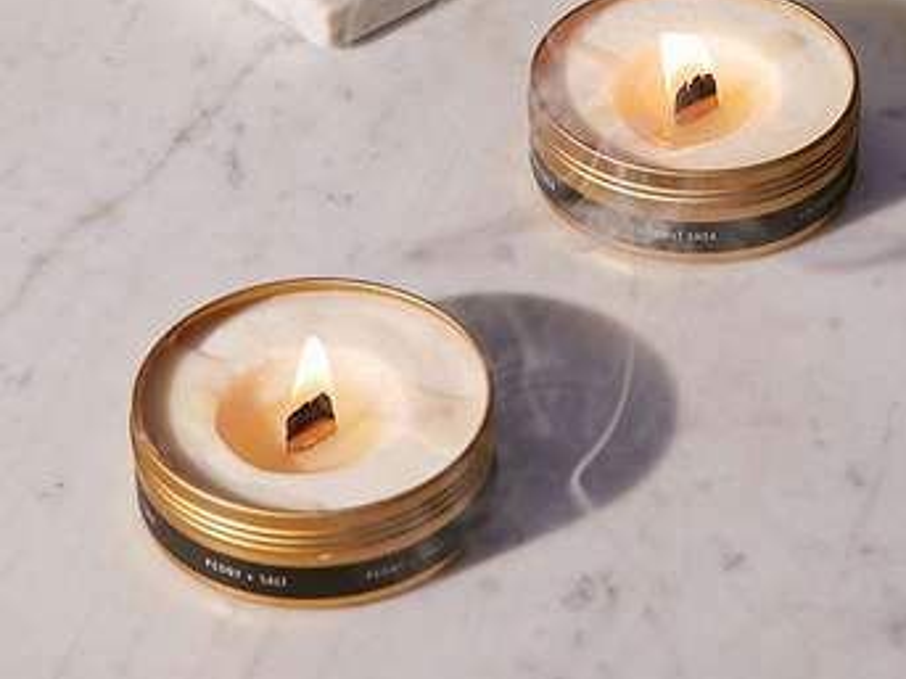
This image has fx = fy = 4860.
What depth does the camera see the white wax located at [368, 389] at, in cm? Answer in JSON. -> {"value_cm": 108.8}
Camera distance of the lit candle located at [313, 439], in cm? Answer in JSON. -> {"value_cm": 107.7}
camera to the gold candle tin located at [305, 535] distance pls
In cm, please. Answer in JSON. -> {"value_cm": 105.2}
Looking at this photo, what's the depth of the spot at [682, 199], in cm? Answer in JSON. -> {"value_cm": 114.1}
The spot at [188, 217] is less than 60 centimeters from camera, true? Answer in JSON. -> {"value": false}
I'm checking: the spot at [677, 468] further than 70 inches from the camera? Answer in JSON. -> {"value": false}
